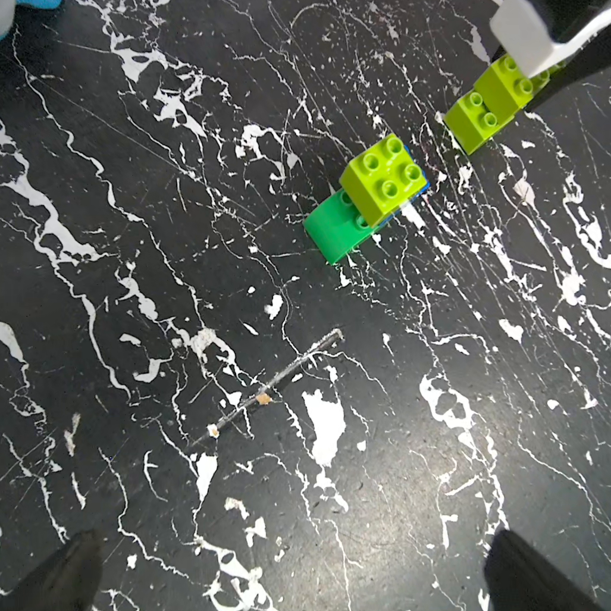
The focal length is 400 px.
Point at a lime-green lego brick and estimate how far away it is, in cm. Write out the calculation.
Position in the image: (383, 178)
Opposite edges: (353, 201), (412, 159)
Size in the image = √((412 − 353)² + (201 − 159)²) = 72 px
Physical size ≈ 3.6 cm
Depth = focal length × physical size ÷ size in the image = 400 × 3.6 ÷ 72 = 20.0 cm
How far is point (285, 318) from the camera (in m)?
0.247
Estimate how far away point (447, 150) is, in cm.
28.3
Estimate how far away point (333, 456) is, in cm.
24.0
